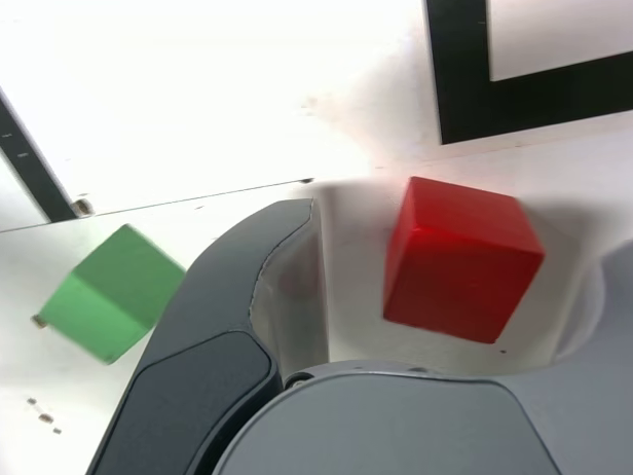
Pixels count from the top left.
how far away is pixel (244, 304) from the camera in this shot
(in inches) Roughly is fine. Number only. 3
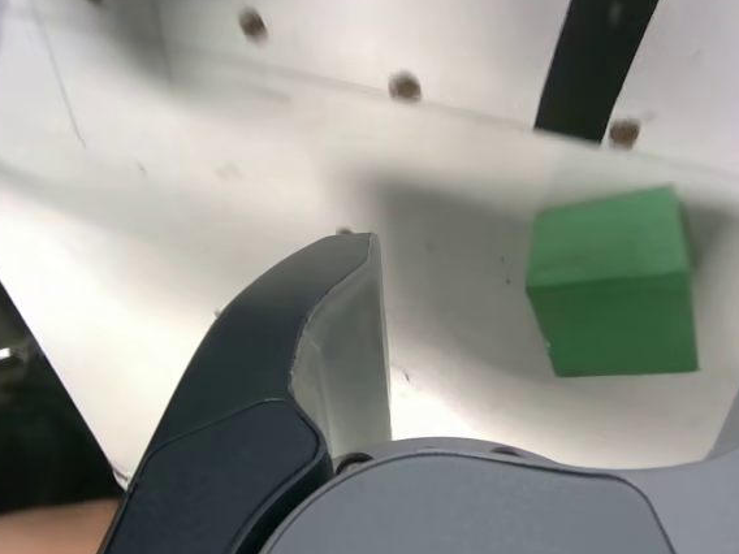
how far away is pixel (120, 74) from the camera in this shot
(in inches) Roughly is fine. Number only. 7
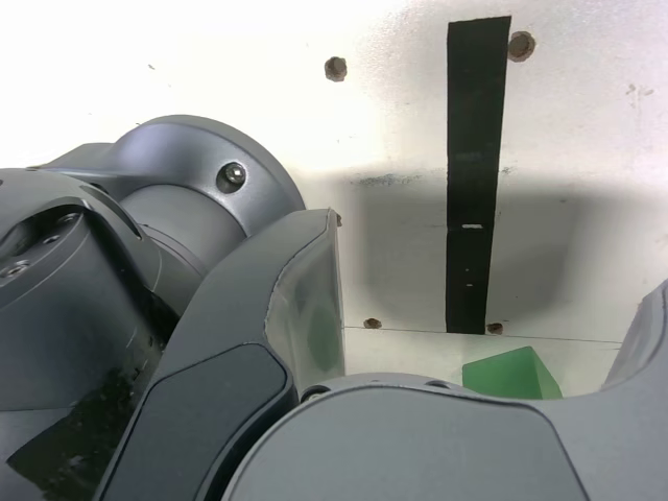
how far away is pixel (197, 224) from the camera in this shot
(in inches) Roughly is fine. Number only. 6
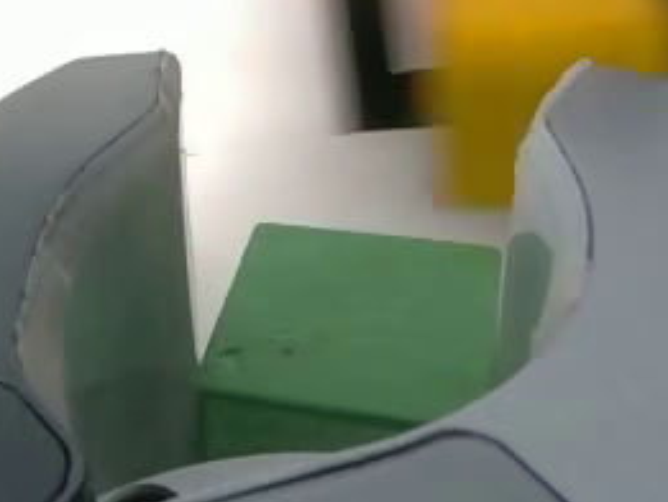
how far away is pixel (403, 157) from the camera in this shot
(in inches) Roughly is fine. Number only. 11
